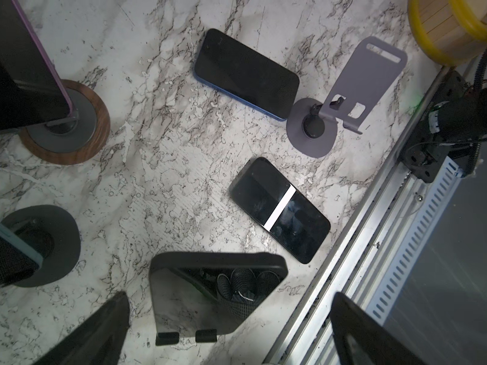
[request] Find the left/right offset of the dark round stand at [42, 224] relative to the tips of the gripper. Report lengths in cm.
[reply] 20.4 cm to the left.
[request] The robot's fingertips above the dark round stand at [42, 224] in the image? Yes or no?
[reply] No.
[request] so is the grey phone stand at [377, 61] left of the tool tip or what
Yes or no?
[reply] No.
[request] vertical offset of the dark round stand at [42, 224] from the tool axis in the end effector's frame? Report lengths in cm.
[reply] 5.0 cm down.
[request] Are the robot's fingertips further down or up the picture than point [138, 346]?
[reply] Up.
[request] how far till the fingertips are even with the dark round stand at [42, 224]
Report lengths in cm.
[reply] 12.1 cm.
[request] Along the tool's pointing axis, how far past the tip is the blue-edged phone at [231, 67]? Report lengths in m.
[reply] 0.252 m.
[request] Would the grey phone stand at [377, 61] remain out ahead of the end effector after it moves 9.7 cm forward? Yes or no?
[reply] Yes.
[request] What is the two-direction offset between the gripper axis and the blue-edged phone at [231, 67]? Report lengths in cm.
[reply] 0.6 cm to the right and 9.7 cm up.
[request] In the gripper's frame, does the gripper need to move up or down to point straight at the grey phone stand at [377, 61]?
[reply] Up.
